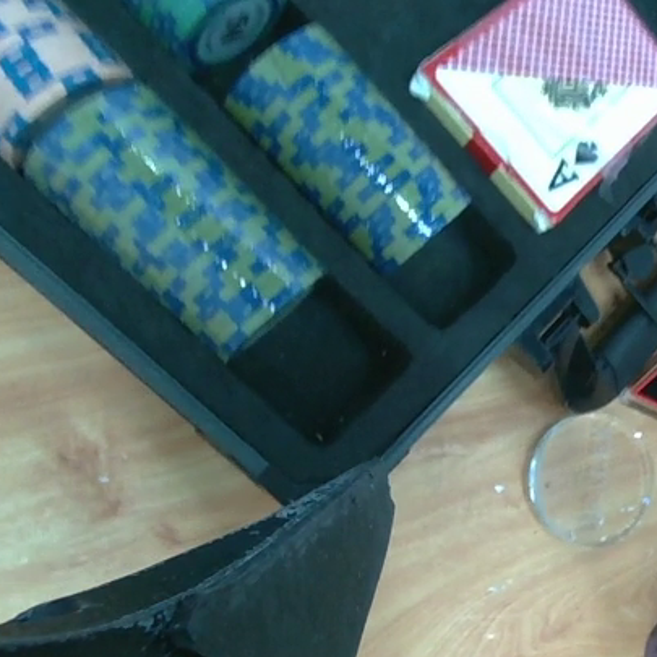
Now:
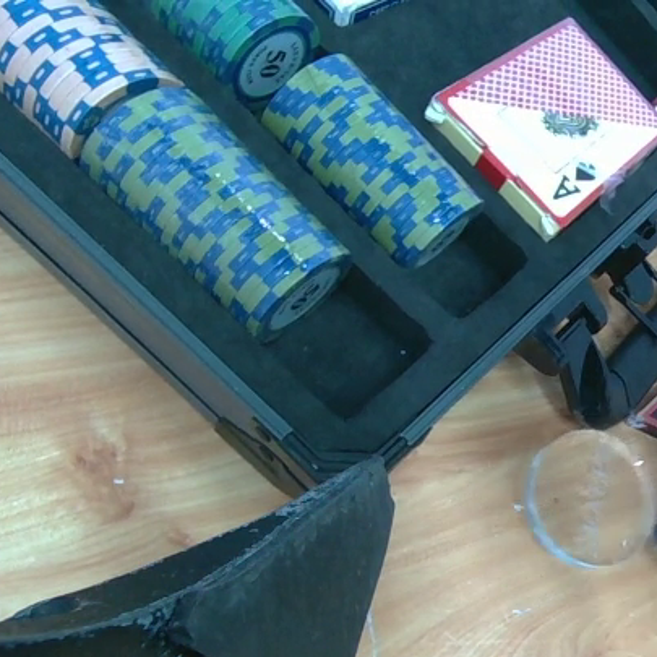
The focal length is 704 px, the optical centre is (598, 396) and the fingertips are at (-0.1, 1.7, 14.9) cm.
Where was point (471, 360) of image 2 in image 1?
[452, 376]
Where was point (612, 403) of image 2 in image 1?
[598, 392]
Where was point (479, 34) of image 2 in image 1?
out of view
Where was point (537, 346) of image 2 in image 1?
[522, 354]
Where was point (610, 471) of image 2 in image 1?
[598, 450]
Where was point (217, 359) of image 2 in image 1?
[190, 396]
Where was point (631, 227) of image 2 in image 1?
[633, 210]
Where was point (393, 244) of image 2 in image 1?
[371, 252]
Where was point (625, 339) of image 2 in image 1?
[618, 321]
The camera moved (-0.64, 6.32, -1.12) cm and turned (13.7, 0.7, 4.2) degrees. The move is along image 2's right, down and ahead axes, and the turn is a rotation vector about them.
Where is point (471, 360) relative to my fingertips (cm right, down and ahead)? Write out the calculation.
Same point in image 1: (452, 376)
Lens distortion: small
Corrected for the turn = (452, 376) rotated by (-13.7, -0.7, -4.2) degrees = (445, 558)
Disparity in y = 558 − 360 = 198 px
Pixels from centre = 558 − 396 = 162 px
Depth = (focal length × move down − pixels from centre × move ahead) / disparity = (704 × 6.32 − 162 × (-1.12)) / 198 = (4449.28 − (-181.44)) / 198 = 4630.72 / 198 = 23.4 cm
Right of the camera = (x − centre x) × depth / focal length = (471 − 598) × 23.4 / 704 = -4.2 cm
Down from the camera = (y − centre y) × depth / focal length = (360 − 396) × 23.4 / 704 = -1.2 cm
From the fingertips = (right, down, depth) − fingertips = (-4.2, -1.2, 23.4) − (-0.1, 1.7, 14.9) = (-4.1, -2.9, 8.5) cm
If I closed now, would that point be between the fingertips? no
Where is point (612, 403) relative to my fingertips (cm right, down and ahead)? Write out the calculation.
Same point in image 1: (598, 392)
Lens distortion: small
Corrected for the turn = (598, 392) rotated by (-13.7, -0.7, -4.2) degrees = (595, 564)
Disparity in y = 564 − 403 = 161 px
Pixels from centre = 564 − 396 = 168 px
Depth = (focal length × move down − pixels from centre × move ahead) / disparity = (704 × 6.32 − 168 × (-1.12)) / 161 = (4449.28 − (-188.16)) / 161 = 4637.44 / 161 = 28.8 cm
Right of the camera = (x − centre x) × depth / focal length = (612 − 598) × 28.8 / 704 = 0.6 cm
Down from the camera = (y − centre y) × depth / focal length = (403 − 396) × 28.8 / 704 = 0.3 cm
From the fingertips = (right, down, depth) − fingertips = (0.6, 0.3, 28.8) − (-0.1, 1.7, 14.9) = (0.7, -1.4, 13.9) cm
If I closed now, would that point be between the fingertips? no
